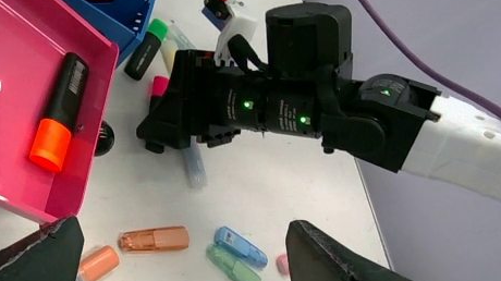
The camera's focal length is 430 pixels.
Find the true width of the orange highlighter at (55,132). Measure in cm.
2
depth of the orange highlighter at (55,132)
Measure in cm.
32
